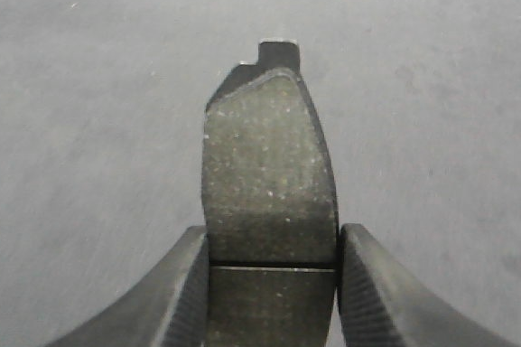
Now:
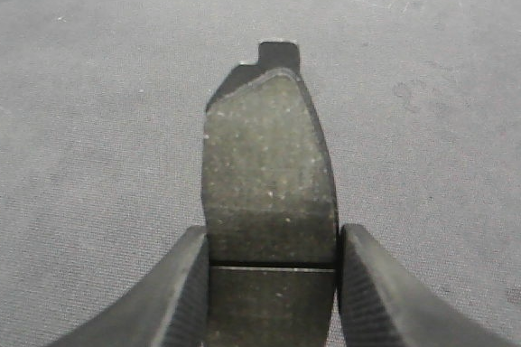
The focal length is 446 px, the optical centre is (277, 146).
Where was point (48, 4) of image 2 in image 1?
out of view
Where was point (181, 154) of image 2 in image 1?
[192, 132]
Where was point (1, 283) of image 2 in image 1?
[23, 249]
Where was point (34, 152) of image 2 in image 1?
[52, 130]
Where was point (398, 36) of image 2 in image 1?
[401, 23]
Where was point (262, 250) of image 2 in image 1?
moved
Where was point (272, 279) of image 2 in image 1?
moved
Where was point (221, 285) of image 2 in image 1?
moved
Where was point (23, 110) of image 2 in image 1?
[41, 91]
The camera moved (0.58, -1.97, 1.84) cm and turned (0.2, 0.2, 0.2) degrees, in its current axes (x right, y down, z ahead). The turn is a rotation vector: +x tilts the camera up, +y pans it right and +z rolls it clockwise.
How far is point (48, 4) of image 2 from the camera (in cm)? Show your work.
Same point in image 1: out of view, so can't triangulate
Depth ≈ 57.6 cm
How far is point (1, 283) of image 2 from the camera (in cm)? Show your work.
Same point in image 1: (23, 249)
Lens distortion: small
With the camera's turn undone = (23, 249) rotated by (-0.2, -0.2, -0.2) degrees = (21, 252)
Shift in y = 252 - 283 = -31 px
Pixels from centre = 252 - 146 = 106 px
Depth = (focal length · move down - pixels from centre · move ahead) / shift = (446 · (-1.97) - 106 · 1.84) / (-31) = (-878.62 - 195.04) / (-31) = -1073.66 / (-31) = 34.6 cm
